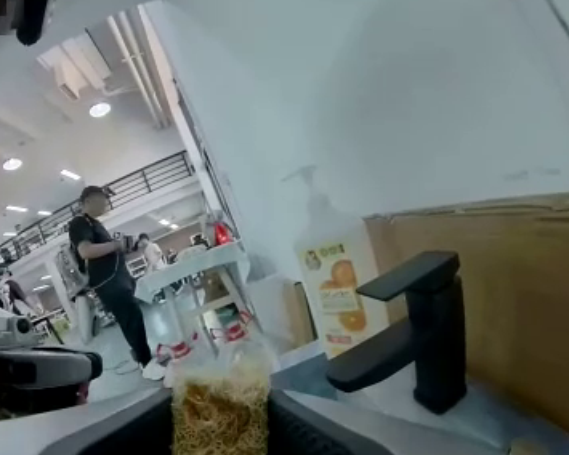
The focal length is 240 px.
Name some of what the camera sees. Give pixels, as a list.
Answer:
- hall (101,274)

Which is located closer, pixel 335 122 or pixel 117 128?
pixel 335 122

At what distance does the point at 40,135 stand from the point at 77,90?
1.34 meters

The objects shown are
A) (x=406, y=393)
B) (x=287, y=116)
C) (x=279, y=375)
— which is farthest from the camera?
(x=287, y=116)

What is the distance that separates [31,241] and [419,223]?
795.3cm

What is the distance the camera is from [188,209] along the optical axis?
225.20 inches

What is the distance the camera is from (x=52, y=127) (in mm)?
3691

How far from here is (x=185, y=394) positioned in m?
0.07

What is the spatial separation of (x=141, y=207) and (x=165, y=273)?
204.32 inches

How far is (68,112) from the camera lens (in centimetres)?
377.3

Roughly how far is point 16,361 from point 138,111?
6.35 meters

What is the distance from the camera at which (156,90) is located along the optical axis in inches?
181.67

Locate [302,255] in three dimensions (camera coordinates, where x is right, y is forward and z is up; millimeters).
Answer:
(26, 352, -40)

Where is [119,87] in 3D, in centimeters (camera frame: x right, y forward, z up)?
(-333.1, 425.0, 324.9)

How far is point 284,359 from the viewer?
42.0 cm

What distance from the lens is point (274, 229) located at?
1160 millimetres

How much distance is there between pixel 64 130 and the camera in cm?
395.9

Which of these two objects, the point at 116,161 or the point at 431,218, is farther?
the point at 116,161
